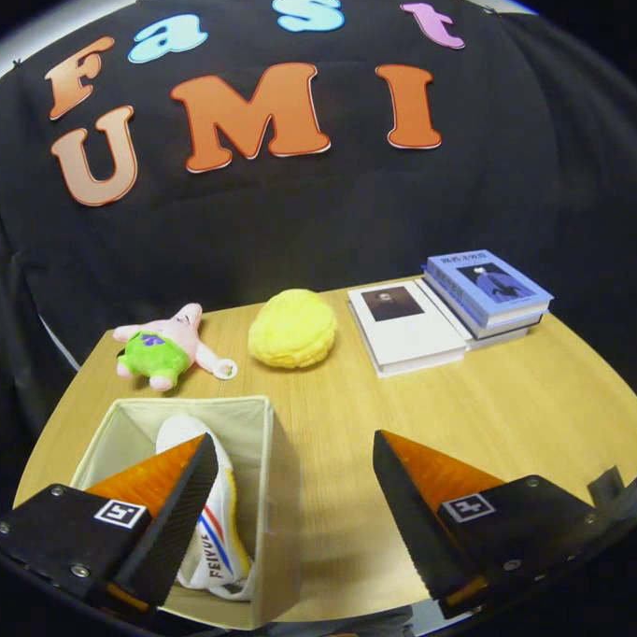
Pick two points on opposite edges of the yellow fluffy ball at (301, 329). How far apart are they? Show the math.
Actual span: about 14.7 cm
Edges: (248, 329), (336, 329)
Apparent span = 336 - 248 = 88 px
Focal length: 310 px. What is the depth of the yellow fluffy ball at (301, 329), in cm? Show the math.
Distance from the camera = focal length * actual span / apparent span = 310 * 14.7 / 88 = 51.8 cm
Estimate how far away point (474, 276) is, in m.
0.530
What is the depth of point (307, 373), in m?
0.520
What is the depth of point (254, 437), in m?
0.287
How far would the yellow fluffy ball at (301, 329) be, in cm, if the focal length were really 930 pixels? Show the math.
Distance from the camera = focal length * actual span / apparent span = 930 * 14.7 / 88 = 155.4 cm
